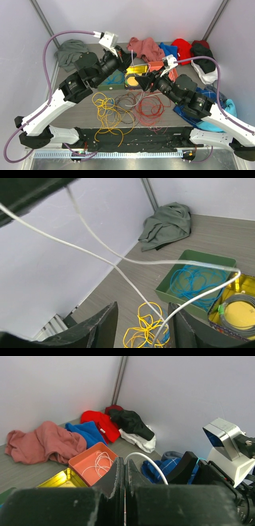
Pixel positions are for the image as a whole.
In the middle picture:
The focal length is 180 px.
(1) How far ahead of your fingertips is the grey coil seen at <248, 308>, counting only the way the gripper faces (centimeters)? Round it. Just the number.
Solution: 18
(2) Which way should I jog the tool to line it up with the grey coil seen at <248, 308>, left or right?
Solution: right
